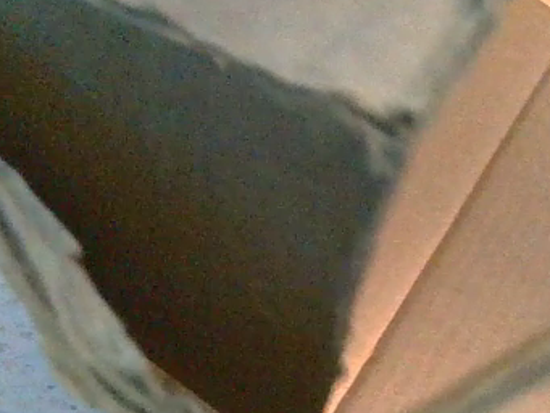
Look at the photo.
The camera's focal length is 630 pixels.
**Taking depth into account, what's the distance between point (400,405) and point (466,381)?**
26 mm.

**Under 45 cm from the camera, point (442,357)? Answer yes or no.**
Yes.

